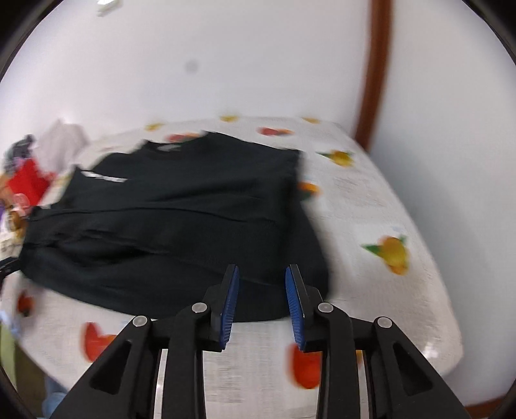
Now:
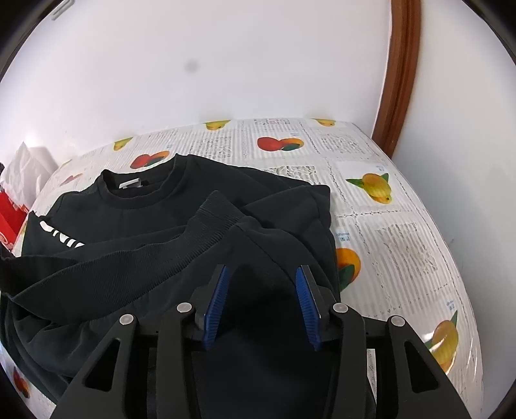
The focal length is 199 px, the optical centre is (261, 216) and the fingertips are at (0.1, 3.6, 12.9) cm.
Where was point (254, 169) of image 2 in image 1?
[260, 144]
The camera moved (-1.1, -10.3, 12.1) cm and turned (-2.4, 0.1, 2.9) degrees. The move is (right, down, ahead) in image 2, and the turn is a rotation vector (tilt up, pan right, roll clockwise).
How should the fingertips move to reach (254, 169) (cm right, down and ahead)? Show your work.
Same point in image 1: (260, 144)
Lens distortion: too large to triangulate
Depth: about 26.9 cm
Right of the camera: about -0.9 cm
Down from the camera: about -6.5 cm
From the fingertips = (right, down, depth) - fingertips = (-0.9, -6.5, 26.9) - (0.1, 3.6, 12.9) = (-1.0, -10.1, 14.0) cm
Between the fingers? no
